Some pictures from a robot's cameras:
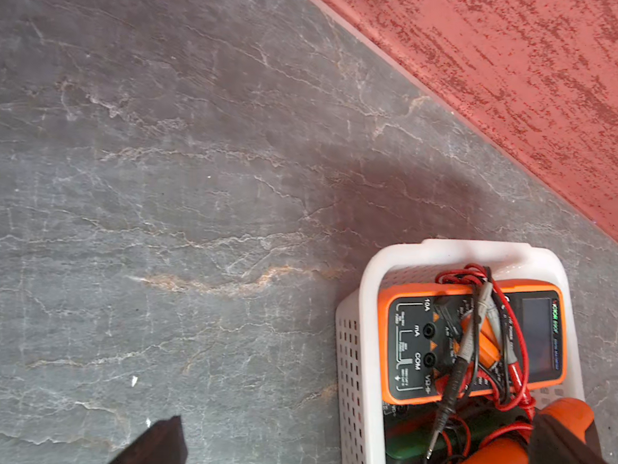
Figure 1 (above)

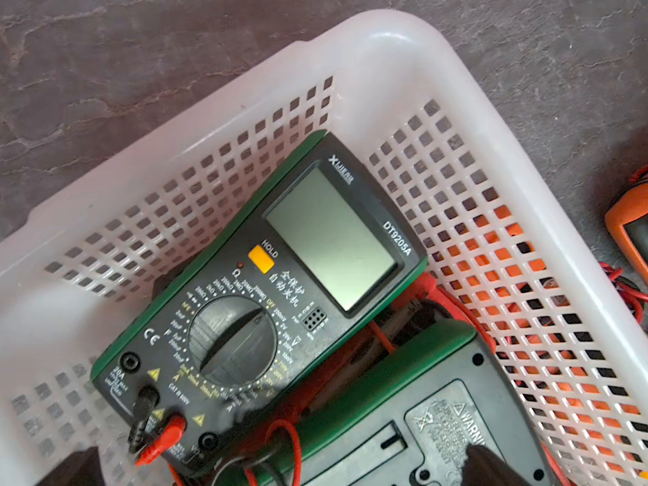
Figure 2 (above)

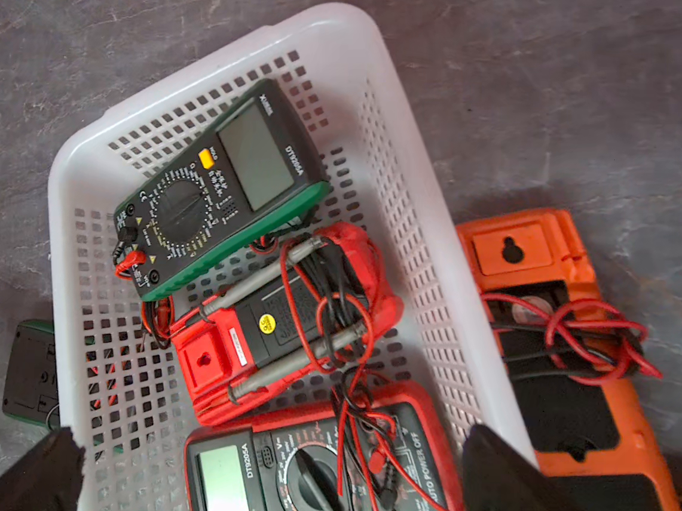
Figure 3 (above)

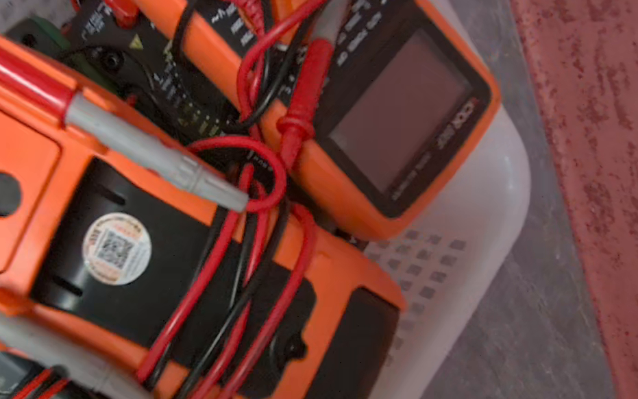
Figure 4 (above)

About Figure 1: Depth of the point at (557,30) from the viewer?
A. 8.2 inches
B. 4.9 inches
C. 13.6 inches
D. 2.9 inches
C.
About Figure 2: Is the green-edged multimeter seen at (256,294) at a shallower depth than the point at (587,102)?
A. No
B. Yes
B.
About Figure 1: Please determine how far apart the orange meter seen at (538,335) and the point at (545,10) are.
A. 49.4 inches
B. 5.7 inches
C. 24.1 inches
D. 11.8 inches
D.
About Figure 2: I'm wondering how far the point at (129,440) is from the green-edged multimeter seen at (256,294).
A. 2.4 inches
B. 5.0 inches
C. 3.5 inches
C.
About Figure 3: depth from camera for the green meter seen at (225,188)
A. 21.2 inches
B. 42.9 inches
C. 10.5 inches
C.
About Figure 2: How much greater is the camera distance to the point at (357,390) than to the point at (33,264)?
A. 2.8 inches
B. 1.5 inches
B.
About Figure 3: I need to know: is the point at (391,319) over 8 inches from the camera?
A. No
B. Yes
B.
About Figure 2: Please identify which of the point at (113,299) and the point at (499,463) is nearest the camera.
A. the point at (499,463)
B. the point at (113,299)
A.
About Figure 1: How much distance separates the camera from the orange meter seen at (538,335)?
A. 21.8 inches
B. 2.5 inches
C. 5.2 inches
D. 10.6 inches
D.
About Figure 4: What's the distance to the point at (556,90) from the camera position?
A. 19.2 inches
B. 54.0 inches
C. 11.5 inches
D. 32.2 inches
A.
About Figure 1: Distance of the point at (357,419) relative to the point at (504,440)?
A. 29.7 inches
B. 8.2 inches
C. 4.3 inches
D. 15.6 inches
C.
